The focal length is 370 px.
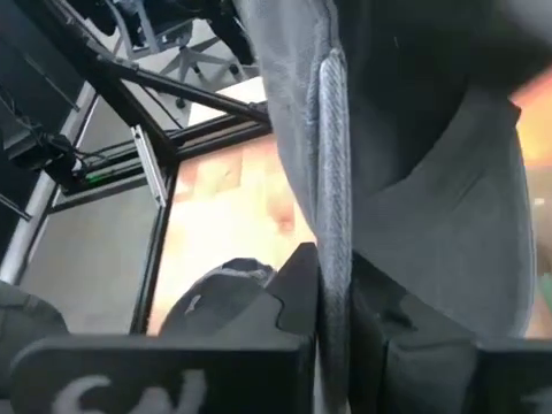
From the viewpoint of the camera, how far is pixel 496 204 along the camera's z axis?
0.16m

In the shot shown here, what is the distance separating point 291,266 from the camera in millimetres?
89

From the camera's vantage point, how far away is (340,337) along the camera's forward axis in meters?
0.08

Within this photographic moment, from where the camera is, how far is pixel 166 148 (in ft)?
2.35

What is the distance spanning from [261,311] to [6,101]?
0.79m

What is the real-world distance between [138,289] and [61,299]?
5.014 ft

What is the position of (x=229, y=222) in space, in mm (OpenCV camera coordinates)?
(-74, 25, 603)

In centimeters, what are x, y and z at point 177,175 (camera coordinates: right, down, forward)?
(-18.9, -6.1, 72.7)

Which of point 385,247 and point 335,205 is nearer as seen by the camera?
point 335,205

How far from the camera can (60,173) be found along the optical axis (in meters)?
0.77

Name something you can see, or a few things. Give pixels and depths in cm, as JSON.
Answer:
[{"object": "thick hem", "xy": [332, 138], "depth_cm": 8.3}]

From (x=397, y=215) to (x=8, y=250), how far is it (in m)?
2.58

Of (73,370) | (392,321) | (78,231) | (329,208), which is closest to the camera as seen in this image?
(73,370)

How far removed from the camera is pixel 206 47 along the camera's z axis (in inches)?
93.75

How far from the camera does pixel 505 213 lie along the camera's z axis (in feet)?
0.51

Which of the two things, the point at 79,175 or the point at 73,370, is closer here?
the point at 73,370

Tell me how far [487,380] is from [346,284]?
47 millimetres

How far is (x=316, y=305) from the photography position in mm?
76
